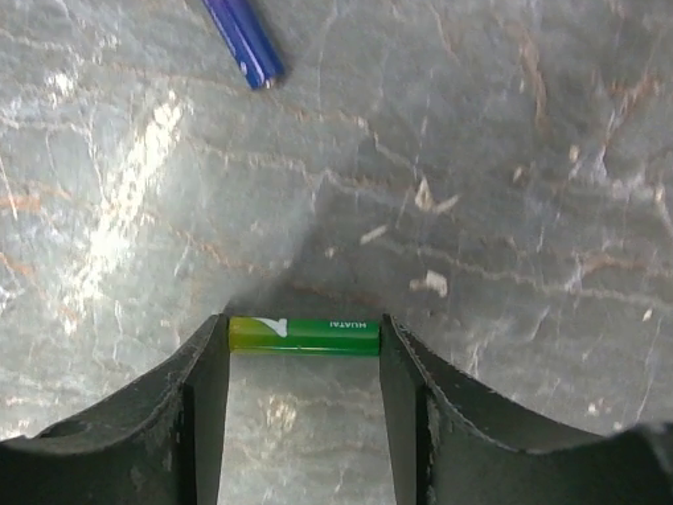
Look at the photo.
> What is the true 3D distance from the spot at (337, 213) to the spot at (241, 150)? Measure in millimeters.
Approximately 32mm.
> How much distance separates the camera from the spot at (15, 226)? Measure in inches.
5.7in or so.
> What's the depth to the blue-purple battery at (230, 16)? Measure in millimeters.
I'd estimate 126mm.
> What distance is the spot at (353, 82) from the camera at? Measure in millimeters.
Its depth is about 139mm.
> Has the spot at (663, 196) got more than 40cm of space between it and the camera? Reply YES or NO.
NO
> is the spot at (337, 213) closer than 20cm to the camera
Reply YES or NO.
YES
